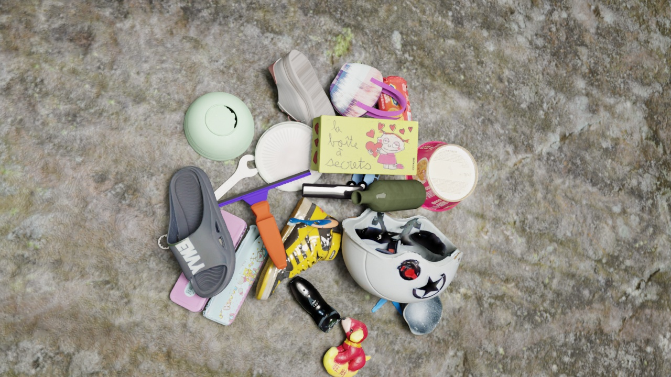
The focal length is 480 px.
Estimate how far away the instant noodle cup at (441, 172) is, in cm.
116.3
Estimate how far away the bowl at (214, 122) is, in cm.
101.2
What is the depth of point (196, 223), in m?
0.896
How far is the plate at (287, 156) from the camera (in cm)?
105.5
